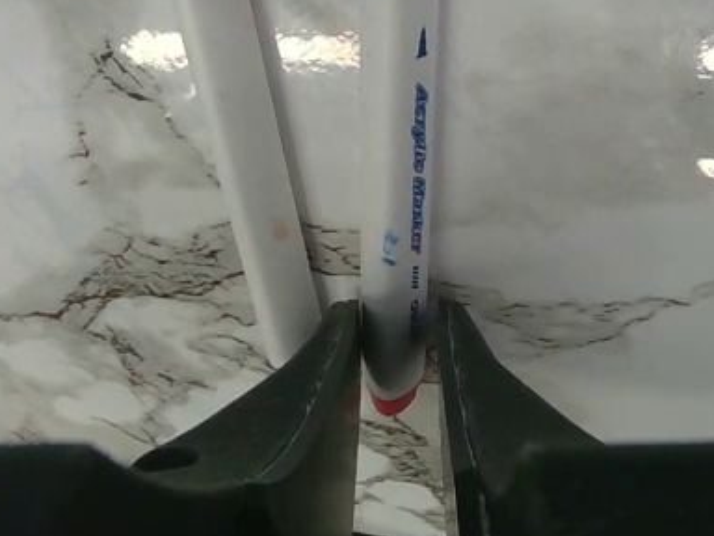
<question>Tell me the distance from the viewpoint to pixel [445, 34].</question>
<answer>11.9 centimetres</answer>
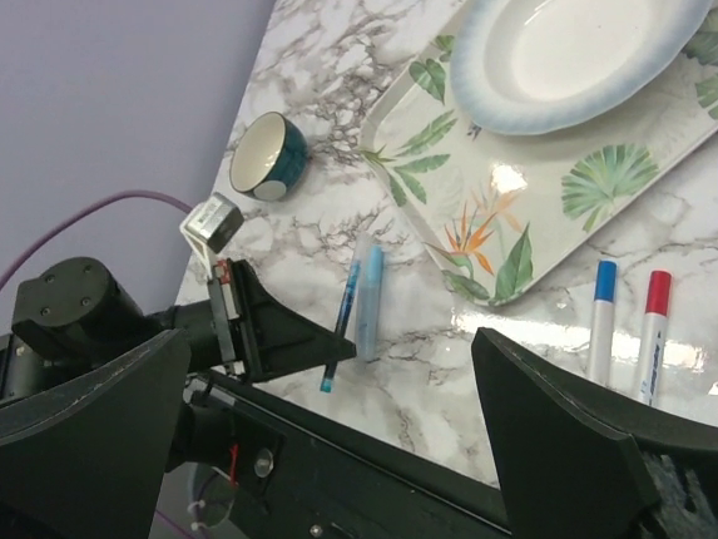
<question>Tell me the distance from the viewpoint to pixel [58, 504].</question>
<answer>8.1 centimetres</answer>
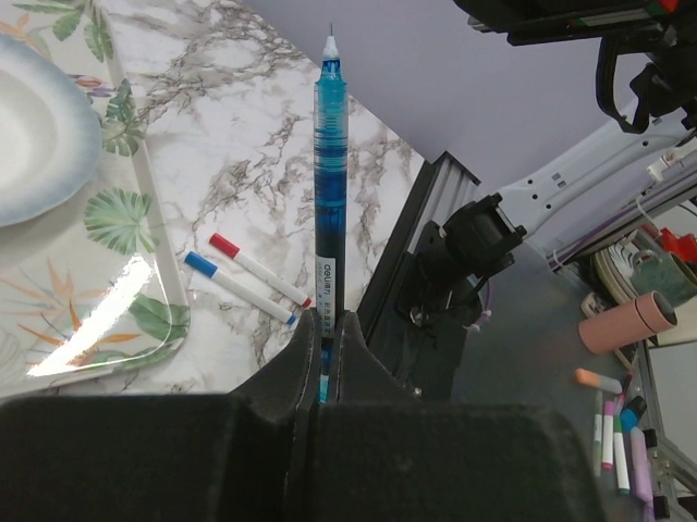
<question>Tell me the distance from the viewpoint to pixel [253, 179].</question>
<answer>50.9 centimetres</answer>
